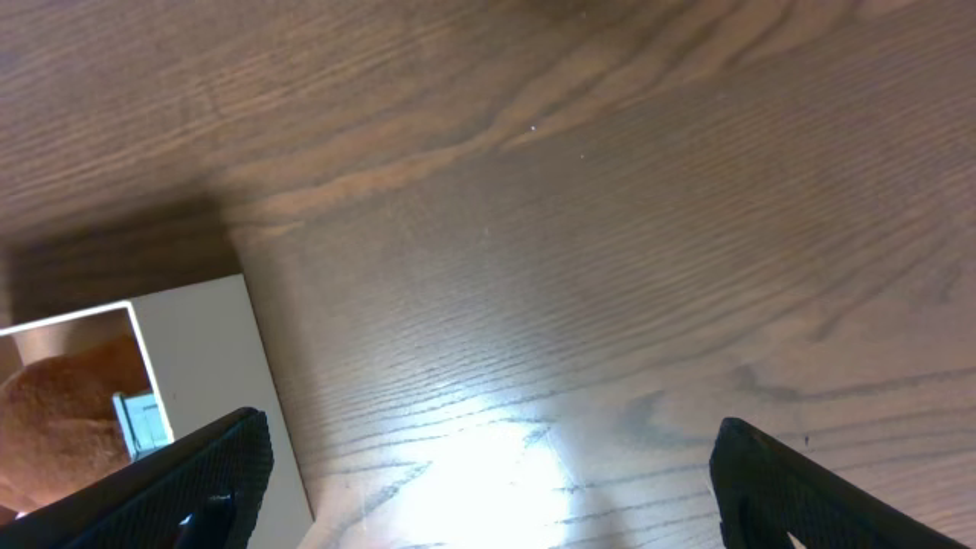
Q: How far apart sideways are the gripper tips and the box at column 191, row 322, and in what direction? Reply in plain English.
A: Close to 6.8 inches left.
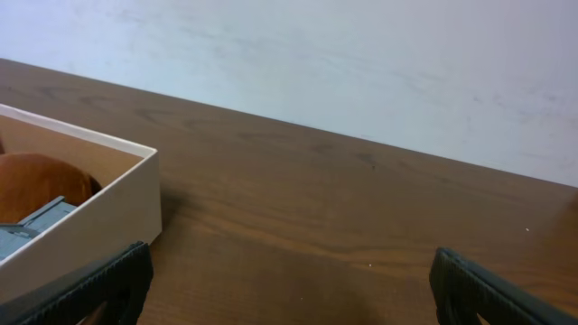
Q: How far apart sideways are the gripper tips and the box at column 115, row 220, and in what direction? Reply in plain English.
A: Close to 5.3 inches left.
